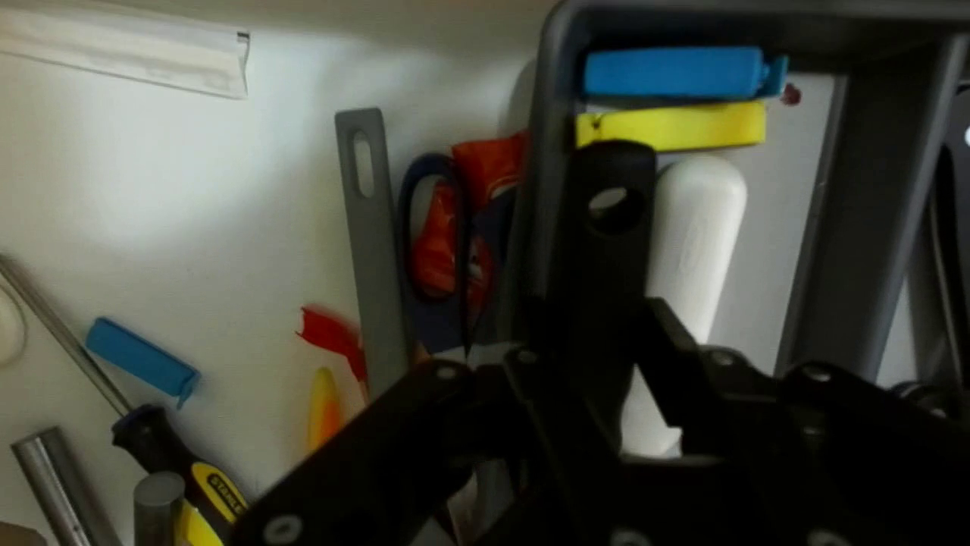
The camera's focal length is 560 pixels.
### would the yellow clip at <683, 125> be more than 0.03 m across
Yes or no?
no

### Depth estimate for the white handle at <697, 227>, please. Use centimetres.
18.5 cm

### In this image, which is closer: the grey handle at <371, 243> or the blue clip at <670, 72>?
the blue clip

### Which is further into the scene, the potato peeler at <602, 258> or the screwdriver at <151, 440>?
the screwdriver

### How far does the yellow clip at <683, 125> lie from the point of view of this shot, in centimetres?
18.4 cm

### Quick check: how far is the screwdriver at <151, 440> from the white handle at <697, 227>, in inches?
10.3 in

